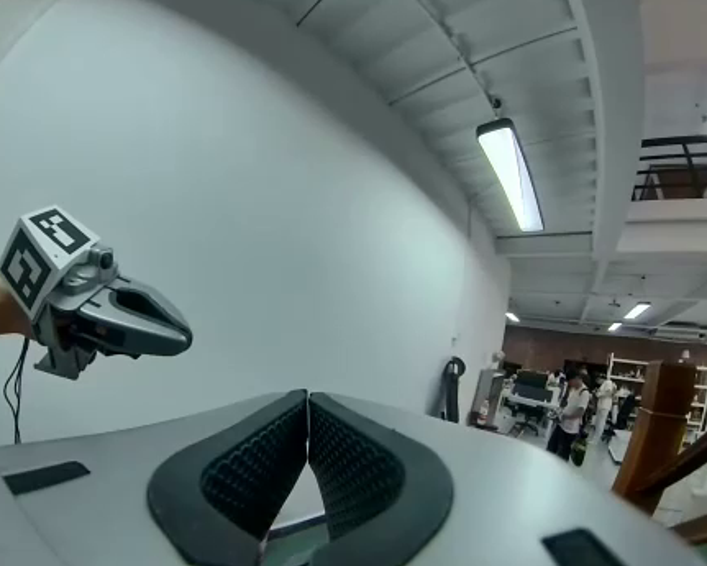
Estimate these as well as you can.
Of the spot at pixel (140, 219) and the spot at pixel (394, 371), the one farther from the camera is the spot at pixel (394, 371).
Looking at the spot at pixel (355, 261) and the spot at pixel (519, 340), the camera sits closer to the spot at pixel (355, 261).
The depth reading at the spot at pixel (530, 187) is 132 centimetres.
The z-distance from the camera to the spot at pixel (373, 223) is 124 centimetres.
